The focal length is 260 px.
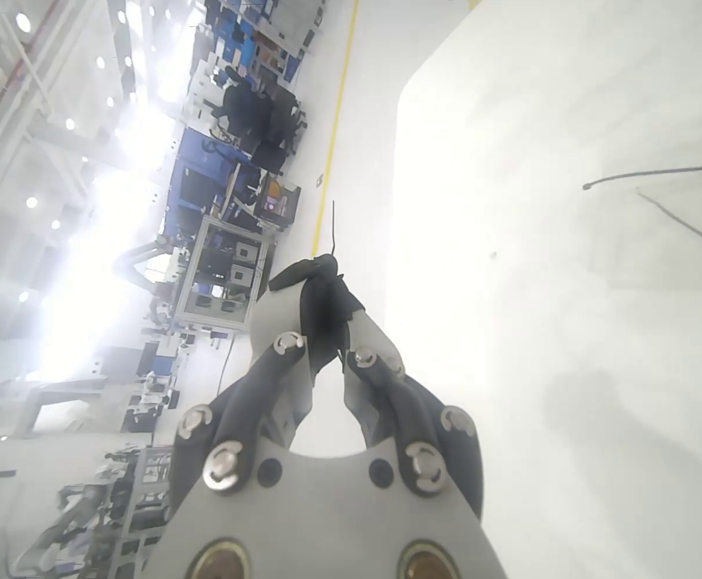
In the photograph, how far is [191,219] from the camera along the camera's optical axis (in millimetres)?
3132

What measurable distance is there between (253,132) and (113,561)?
542.4 centimetres

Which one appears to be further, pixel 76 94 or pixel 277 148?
pixel 76 94

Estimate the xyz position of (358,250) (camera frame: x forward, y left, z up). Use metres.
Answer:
(1.831, -0.036, 0.274)

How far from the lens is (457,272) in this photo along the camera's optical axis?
0.38 m

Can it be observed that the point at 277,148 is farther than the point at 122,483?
Yes

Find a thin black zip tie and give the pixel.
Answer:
(333, 232)

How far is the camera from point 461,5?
160.8 cm

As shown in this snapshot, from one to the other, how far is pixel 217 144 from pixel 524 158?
15.407 feet

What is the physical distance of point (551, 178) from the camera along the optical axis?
0.31 m

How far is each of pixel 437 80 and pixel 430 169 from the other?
199 mm

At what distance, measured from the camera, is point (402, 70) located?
1952 millimetres

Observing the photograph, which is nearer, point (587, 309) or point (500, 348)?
point (587, 309)

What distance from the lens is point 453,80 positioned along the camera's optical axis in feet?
1.59

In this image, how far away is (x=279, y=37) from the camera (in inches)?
189.42

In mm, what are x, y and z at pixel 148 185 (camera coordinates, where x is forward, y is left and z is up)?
(7078, 5942, 3043)

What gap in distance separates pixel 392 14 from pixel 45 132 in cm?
899.1

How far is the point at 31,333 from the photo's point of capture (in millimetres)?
6440
